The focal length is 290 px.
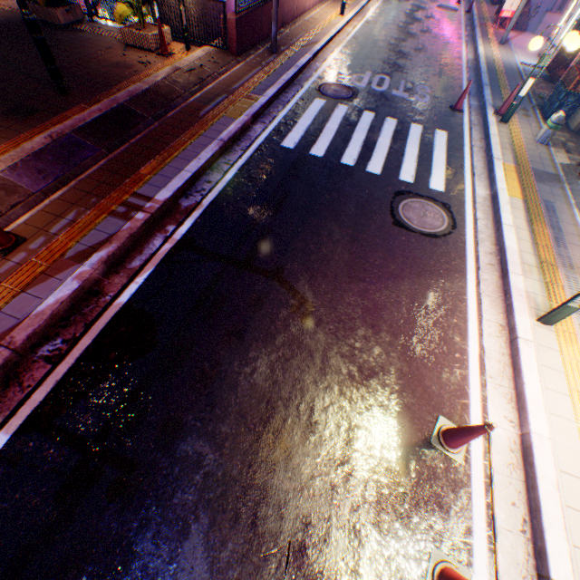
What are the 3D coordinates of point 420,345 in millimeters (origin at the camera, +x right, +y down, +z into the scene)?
(1961, 835, 4344)

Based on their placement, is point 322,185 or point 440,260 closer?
point 440,260

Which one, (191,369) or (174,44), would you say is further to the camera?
(174,44)

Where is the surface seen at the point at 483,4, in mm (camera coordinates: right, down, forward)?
(13469, -19841, 20188)

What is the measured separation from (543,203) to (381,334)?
5465 millimetres

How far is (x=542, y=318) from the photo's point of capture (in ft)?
14.6

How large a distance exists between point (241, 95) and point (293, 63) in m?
3.32

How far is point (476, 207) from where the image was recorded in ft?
21.3

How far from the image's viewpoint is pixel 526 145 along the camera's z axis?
8.12m

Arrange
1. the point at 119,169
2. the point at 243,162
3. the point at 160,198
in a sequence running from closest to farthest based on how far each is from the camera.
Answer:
the point at 160,198
the point at 119,169
the point at 243,162

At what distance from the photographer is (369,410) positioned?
3725 mm

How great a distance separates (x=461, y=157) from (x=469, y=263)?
13.3ft

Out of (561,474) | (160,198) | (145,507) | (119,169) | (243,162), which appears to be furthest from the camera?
(243,162)

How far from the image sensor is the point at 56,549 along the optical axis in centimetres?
271

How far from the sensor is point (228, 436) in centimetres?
339

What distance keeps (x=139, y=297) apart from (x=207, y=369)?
1587 millimetres

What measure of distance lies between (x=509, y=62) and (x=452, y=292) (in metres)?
14.2

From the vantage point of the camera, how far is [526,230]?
231 inches

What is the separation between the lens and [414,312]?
15.4 ft

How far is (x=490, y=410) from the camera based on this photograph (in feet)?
12.7

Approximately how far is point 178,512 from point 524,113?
44.4 feet

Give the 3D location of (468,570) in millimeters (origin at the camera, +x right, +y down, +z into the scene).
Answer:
(1776, 2798, 2893)

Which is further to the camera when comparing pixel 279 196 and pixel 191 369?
pixel 279 196
